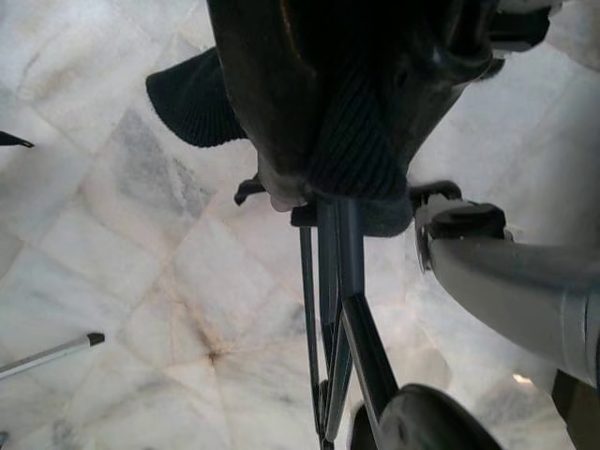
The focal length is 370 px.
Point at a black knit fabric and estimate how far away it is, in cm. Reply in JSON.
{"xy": [188, 96], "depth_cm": 10.8}
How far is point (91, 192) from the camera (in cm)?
80.2
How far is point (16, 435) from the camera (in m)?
0.994
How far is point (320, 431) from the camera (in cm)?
16.7
